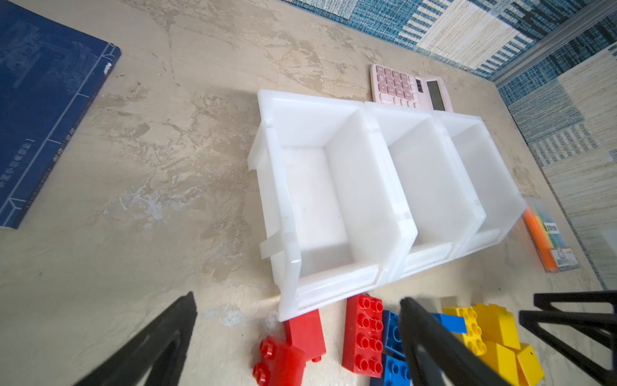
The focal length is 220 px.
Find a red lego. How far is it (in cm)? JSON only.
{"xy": [363, 346], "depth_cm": 20.3}
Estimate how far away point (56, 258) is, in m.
0.163
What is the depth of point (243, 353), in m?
0.186
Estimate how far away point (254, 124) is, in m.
0.273
